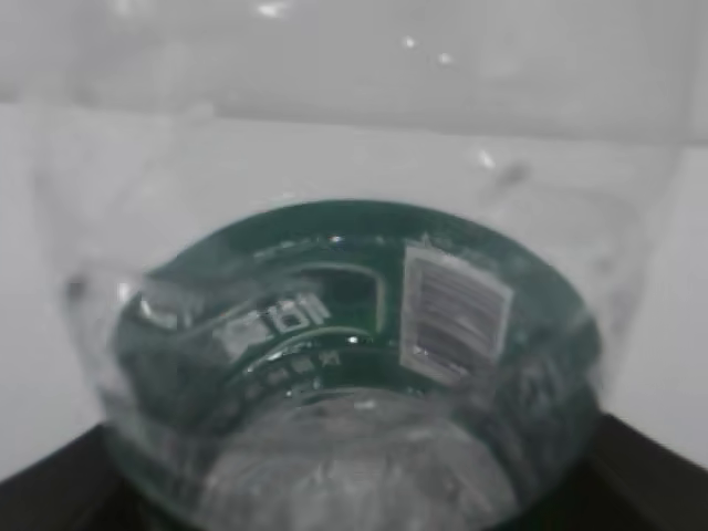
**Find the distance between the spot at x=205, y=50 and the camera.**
The spot at x=205, y=50 sits about 354 millimeters away.

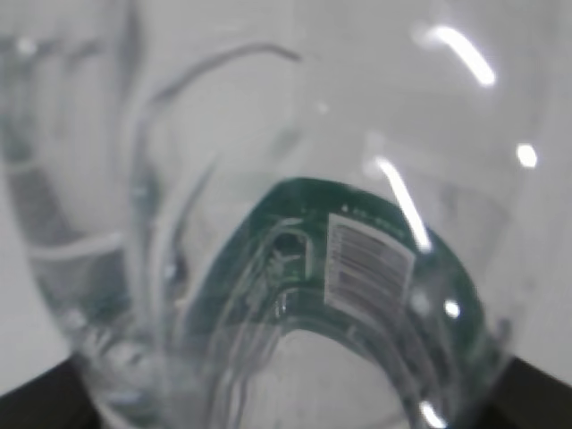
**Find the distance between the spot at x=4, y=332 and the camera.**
The spot at x=4, y=332 sits about 320 millimeters away.

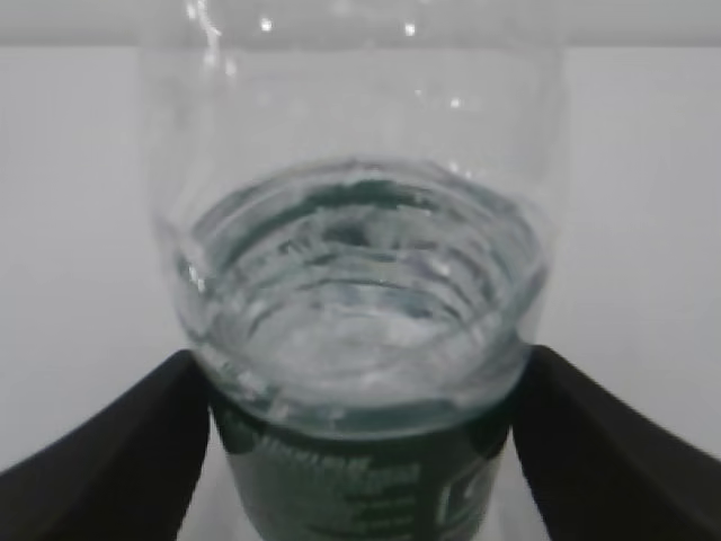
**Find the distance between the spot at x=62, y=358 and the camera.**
The spot at x=62, y=358 sits about 179 millimeters away.

